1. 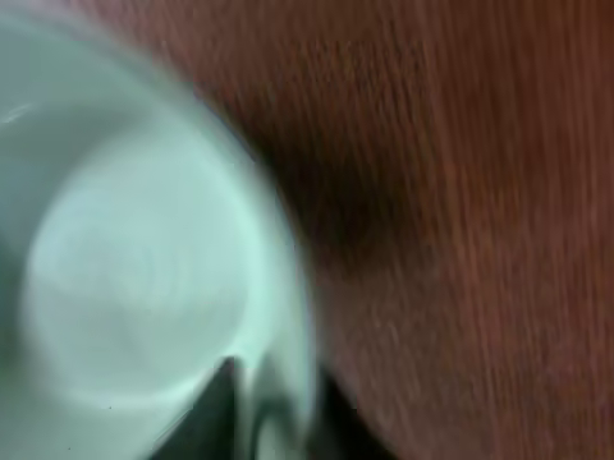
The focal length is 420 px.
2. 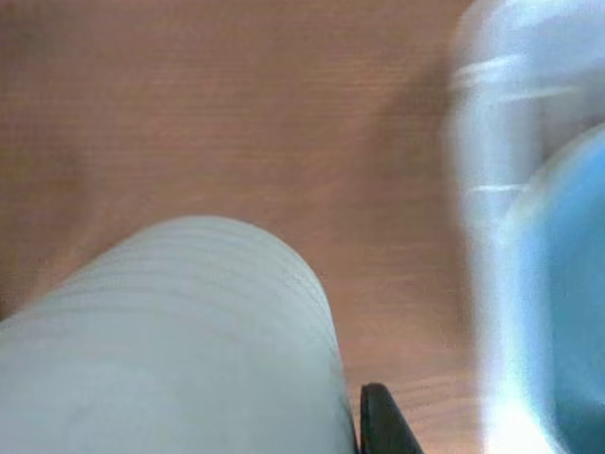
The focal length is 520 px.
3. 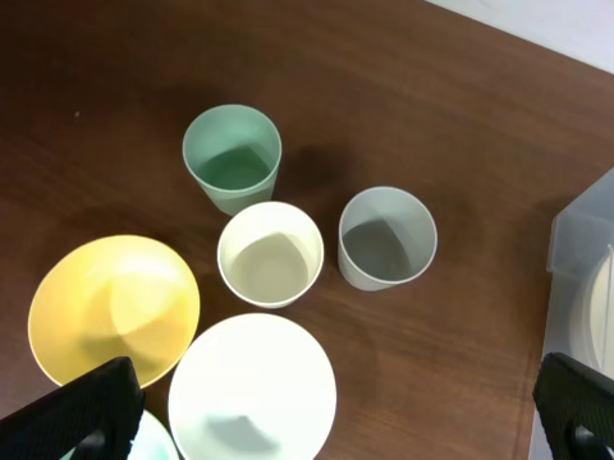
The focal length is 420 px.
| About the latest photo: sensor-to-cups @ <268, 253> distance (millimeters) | 378 |
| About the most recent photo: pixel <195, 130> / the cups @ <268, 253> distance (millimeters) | 120 |
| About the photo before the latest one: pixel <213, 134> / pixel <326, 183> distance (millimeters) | 71 |
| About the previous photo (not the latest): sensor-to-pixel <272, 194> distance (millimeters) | 303 |
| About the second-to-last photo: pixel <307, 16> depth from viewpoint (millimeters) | 297 |
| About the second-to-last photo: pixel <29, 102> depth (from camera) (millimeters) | 314 |
